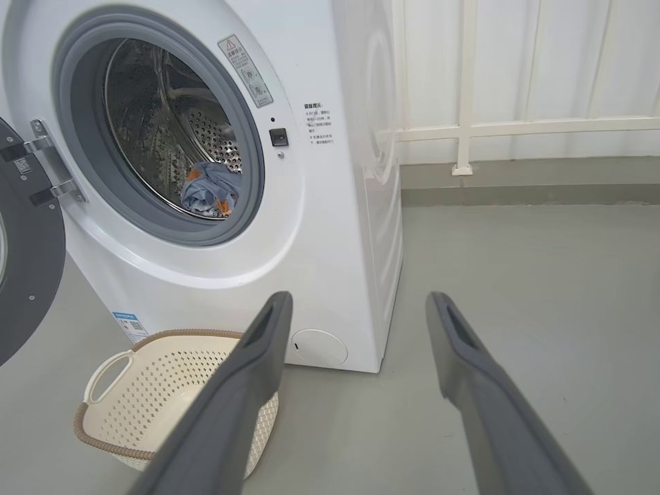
Query: How far into the scene is the surface at (552,184), counting from the camera?
A: 705 mm
B: 1007 mm
C: 1437 mm
Result: B
Query: Could you estimate how much farther the surface at (518,76) is from the camera than the surface at (267,267)?
A: 66 mm
B: 237 mm
C: 448 mm
D: 125 mm
Result: C
Query: Find the distance between the surface at (586,364) and the camera.
A: 564 mm
B: 159 mm
C: 300 mm
Result: A
Query: Depth reading at the surface at (538,52)?
A: 1345 mm
B: 1981 mm
C: 2918 mm
D: 913 mm
Result: D
Query: How far away does the surface at (324,93) sit from the point where this was shot?
A: 577 mm
B: 1502 mm
C: 358 mm
D: 931 mm
Result: C
